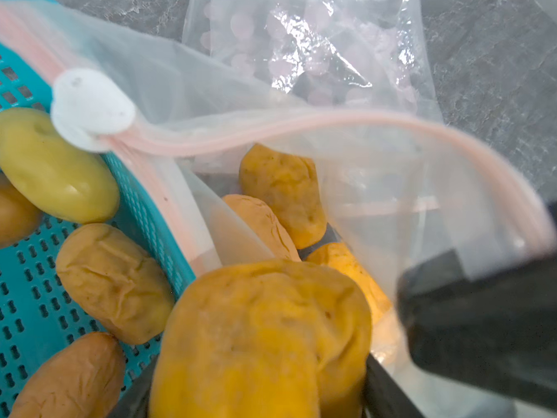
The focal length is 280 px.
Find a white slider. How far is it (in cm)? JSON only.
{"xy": [92, 109], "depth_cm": 9.8}
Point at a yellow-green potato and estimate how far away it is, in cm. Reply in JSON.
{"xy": [61, 177], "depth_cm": 19.0}
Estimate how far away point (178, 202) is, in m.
0.109
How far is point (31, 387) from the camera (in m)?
0.165
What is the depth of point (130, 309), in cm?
18.2
